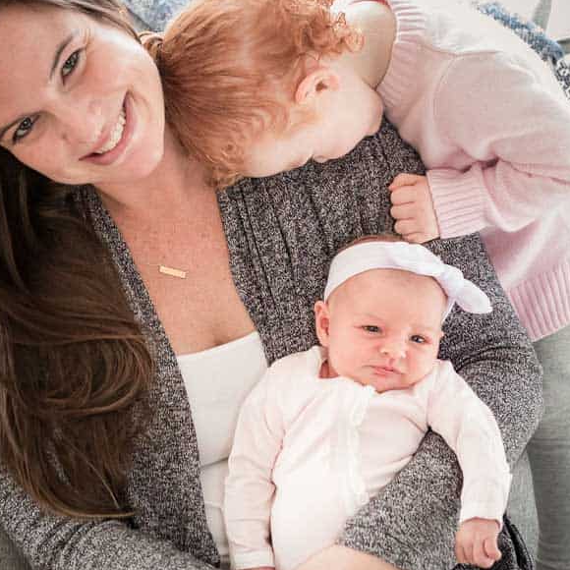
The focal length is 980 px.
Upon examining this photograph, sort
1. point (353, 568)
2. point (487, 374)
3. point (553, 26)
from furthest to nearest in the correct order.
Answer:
point (553, 26)
point (487, 374)
point (353, 568)

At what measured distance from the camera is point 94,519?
117 cm

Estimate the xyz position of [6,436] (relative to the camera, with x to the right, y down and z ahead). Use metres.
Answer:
(-0.33, 0.18, 1.14)

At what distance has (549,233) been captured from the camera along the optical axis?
55.6 inches

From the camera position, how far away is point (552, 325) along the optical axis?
147 centimetres

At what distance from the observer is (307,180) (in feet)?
4.36

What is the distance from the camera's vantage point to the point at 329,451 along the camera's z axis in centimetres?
117

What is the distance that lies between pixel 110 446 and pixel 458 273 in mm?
473

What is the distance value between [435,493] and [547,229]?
0.45 m

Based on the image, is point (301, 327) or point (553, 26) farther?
point (553, 26)

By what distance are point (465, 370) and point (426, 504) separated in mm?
231

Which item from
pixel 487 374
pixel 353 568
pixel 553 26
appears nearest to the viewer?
pixel 353 568

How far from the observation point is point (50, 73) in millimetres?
1077

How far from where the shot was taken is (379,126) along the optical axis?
1338mm

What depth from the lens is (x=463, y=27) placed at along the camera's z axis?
52.6 inches

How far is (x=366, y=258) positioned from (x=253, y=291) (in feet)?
0.53

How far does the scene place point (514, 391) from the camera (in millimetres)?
1265

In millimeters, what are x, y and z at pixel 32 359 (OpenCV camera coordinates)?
(-311, 91, 1204)

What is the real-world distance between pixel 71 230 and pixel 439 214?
1.55ft

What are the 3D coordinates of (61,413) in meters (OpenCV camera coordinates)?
(-0.27, 0.15, 1.18)

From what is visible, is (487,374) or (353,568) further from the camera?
(487,374)

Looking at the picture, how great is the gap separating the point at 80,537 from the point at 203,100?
0.55 metres
